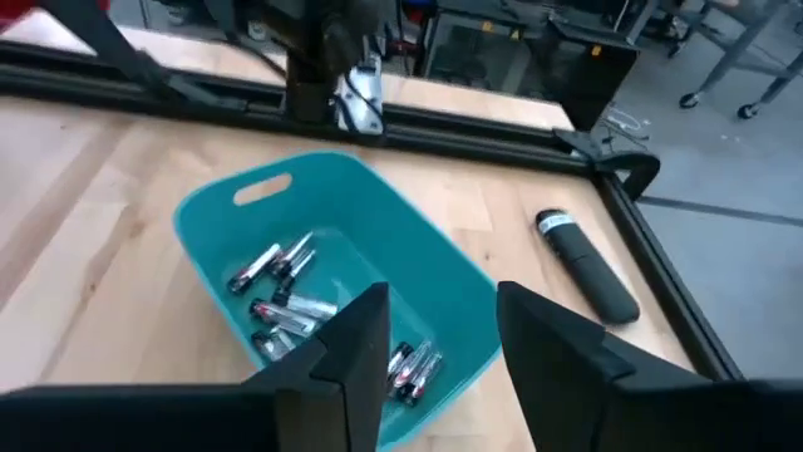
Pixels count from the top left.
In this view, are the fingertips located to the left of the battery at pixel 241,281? No.
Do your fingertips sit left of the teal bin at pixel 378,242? No.
